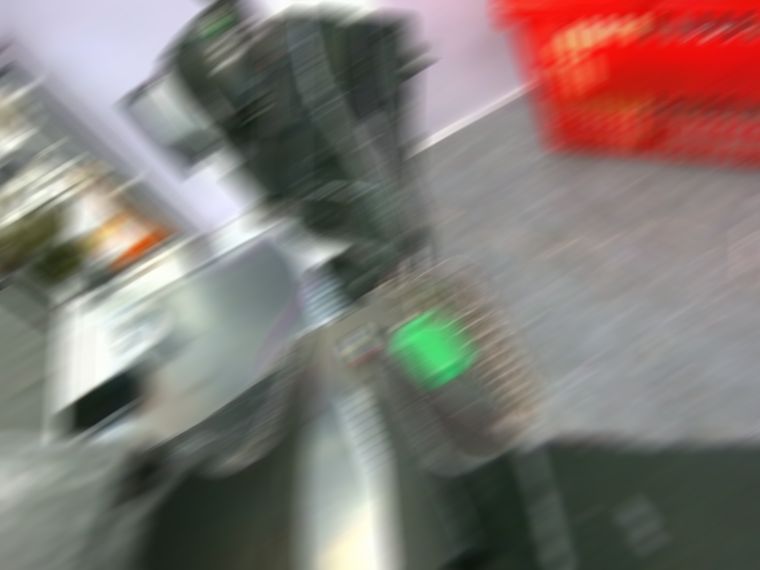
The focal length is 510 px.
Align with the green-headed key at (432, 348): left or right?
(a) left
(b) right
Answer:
(b)
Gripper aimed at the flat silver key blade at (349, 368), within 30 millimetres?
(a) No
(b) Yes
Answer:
(a)
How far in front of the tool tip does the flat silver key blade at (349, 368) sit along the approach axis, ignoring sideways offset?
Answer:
29 millimetres
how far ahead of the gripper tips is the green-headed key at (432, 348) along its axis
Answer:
19 millimetres
